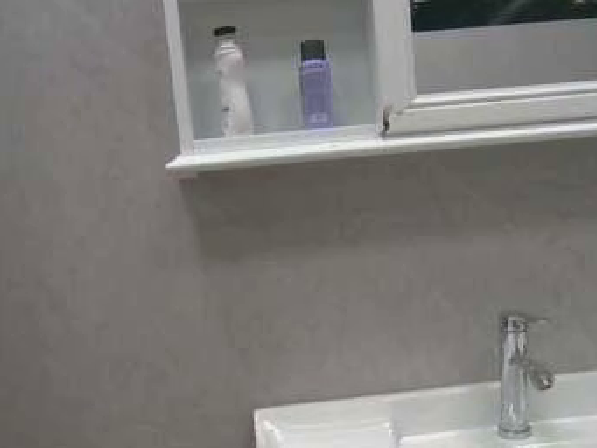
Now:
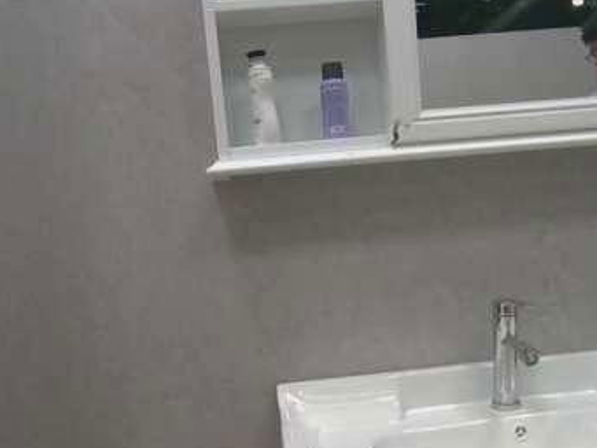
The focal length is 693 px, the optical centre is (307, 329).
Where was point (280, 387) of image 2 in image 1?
[258, 413]
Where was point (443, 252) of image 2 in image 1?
[442, 258]
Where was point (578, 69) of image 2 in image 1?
[596, 47]
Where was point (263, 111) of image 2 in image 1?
[233, 96]
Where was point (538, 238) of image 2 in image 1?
[550, 242]
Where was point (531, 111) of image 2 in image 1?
[542, 95]
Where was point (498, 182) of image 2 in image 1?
[503, 178]
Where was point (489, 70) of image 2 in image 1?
[493, 49]
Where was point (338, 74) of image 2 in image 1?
[319, 54]
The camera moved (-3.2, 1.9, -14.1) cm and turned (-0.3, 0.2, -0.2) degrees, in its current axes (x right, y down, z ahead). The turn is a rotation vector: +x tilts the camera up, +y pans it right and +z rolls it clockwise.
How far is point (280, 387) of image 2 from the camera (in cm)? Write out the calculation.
Match in image 1: (258, 413)
Lens distortion: small
With the camera's turn undone = (258, 413) rotated by (0.3, -0.2, 0.2) degrees = (255, 409)
Parallax in x = 255 - 280 = -25 px
Pixels from centre = 255 - 307 = -52 px
Depth = (focal length · move right - pixels from centre · move ahead) / parallax = (693 · (-3.2) - (-52) · (-14.1)) / (-25) = (-2217.6 - 733.2) / (-25) = -2950.8 / (-25) = 118.0 cm
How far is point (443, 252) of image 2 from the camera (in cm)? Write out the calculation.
Match in image 1: (442, 258)
Lens distortion: small
With the camera's turn undone = (442, 258) rotated by (0.3, -0.2, 0.2) degrees = (440, 255)
Parallax in x = 440 - 443 = -3 px, too small to triangulate
Depth by eye ≈ 115.8 cm
